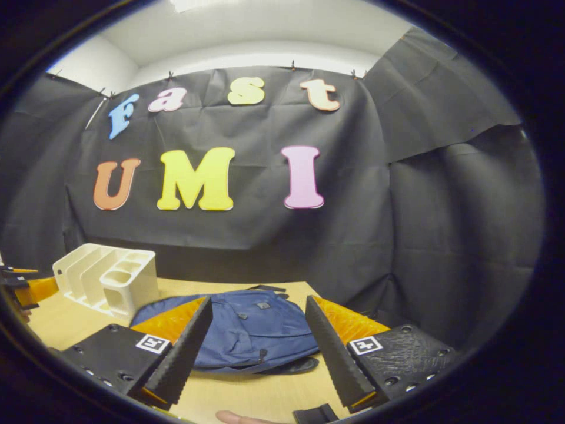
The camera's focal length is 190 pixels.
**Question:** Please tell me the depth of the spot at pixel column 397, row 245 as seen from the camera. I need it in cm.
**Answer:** 72.8

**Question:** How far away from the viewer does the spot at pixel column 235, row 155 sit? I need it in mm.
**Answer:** 766

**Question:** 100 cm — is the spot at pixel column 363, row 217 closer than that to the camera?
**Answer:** Yes.

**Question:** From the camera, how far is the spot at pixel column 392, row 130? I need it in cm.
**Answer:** 71.1

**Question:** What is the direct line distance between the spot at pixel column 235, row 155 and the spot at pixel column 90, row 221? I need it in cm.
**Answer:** 88.3

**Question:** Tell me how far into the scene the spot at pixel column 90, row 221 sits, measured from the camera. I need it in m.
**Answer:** 0.641

